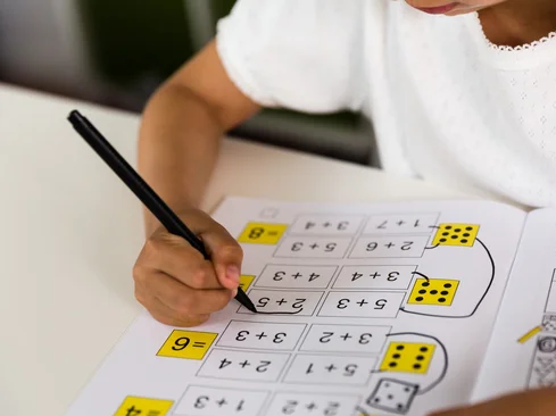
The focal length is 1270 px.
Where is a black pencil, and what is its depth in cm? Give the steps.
Pixel: (143, 190)
Endpoints: (71, 113), (255, 310)
Apparent span = √((255 − 71)² + (310 − 113)²) = 270 px
Real span ≈ 14.0 cm
Depth = focal length × real span / apparent span = 1270 × 14.0 / 270 = 65.9 cm
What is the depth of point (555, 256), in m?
0.672
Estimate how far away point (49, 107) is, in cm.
89.5
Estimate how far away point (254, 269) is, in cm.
71.0
